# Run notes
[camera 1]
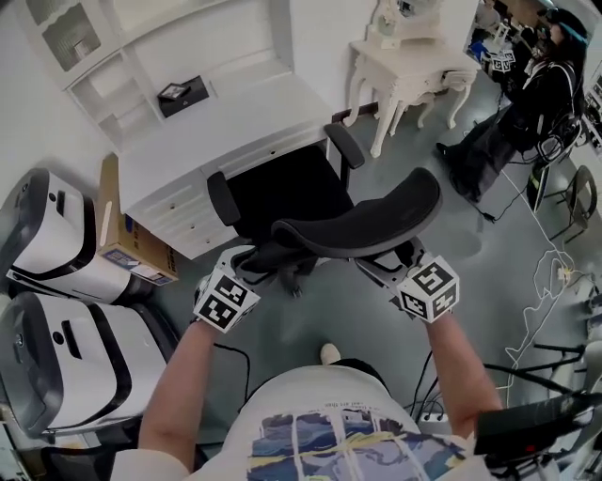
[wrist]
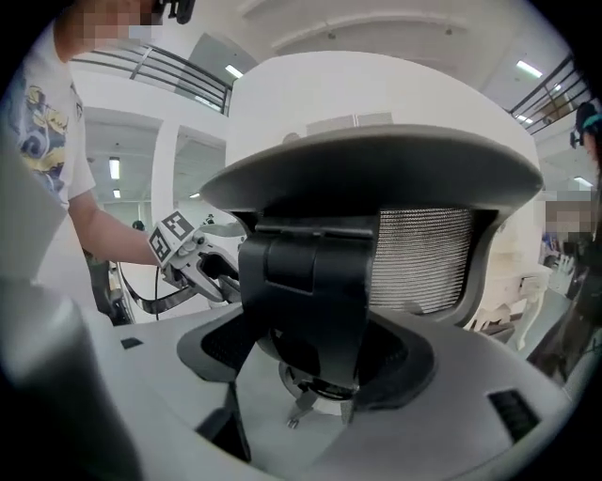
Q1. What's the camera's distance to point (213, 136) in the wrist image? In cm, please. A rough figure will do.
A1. 156 cm

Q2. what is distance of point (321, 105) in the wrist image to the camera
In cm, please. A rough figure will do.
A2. 106 cm

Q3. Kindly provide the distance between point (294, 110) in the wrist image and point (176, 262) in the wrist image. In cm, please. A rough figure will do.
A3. 169 cm

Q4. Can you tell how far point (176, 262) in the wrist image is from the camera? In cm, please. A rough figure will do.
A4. 20 cm

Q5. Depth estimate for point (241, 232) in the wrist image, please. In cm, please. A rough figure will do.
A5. 130 cm

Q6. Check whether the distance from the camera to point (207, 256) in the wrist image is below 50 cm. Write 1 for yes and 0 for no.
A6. 1

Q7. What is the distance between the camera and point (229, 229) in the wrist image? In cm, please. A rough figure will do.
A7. 120 cm

